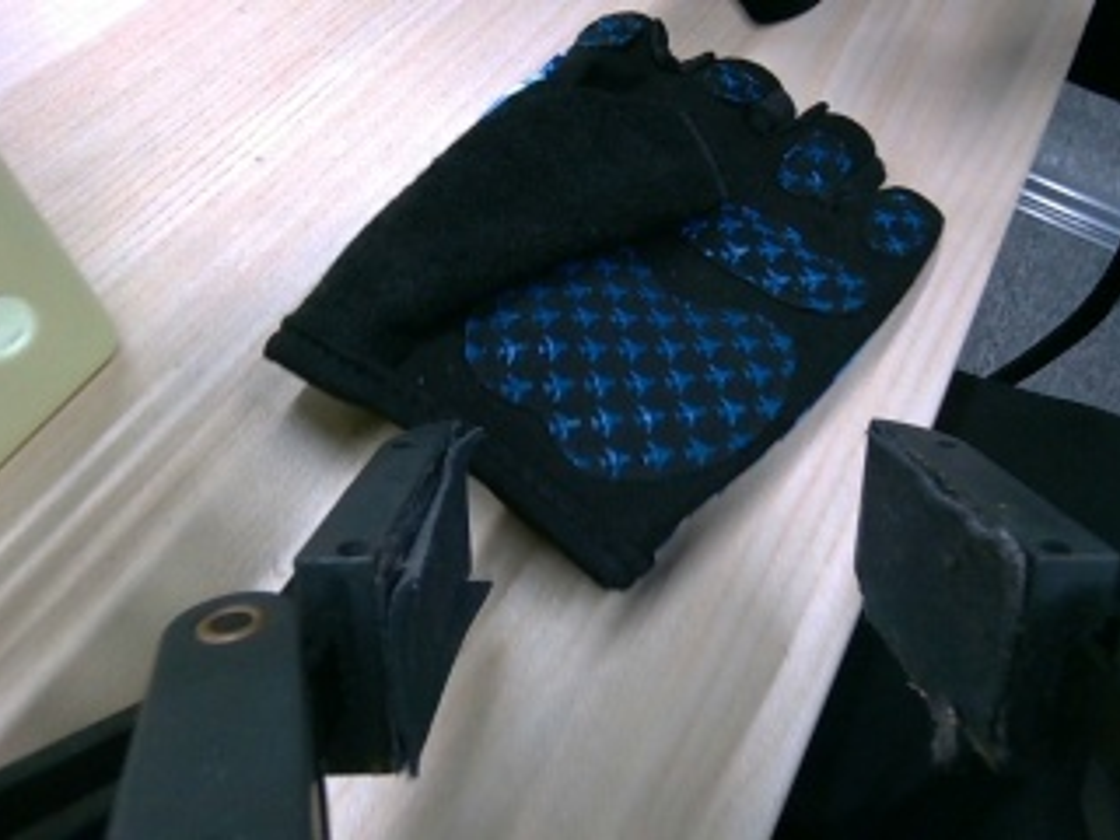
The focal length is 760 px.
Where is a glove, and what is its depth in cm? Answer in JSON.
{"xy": [635, 337], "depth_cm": 12.8}
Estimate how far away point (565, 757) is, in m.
0.106
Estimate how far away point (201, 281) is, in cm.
13.6
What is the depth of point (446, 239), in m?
0.125
